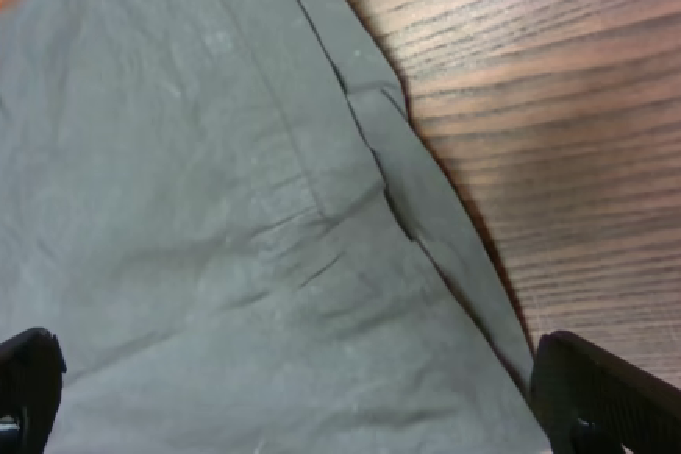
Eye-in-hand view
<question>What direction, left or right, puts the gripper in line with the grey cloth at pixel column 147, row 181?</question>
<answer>Left, no doubt.</answer>
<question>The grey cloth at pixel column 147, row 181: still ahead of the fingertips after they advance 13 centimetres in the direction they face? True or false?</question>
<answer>True.</answer>
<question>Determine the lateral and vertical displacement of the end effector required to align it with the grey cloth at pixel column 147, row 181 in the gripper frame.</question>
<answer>It's 8.0 centimetres to the left and 4.6 centimetres down in the gripper's frame.</answer>
